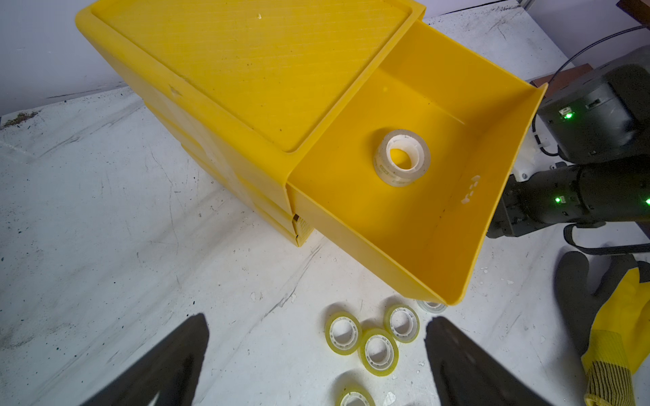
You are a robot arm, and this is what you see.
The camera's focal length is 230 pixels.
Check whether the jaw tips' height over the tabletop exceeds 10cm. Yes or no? yes
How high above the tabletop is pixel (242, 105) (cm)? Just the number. 22.2
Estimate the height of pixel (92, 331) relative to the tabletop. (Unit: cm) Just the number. 0.0
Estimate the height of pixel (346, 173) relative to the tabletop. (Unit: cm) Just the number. 15.5
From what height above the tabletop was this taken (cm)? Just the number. 34.3
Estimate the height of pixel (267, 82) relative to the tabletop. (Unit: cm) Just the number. 22.1
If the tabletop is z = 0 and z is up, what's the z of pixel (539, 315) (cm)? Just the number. 0.0
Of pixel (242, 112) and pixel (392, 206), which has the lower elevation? pixel (392, 206)
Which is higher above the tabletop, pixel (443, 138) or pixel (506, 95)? pixel (506, 95)
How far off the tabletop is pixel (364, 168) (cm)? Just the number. 15.4
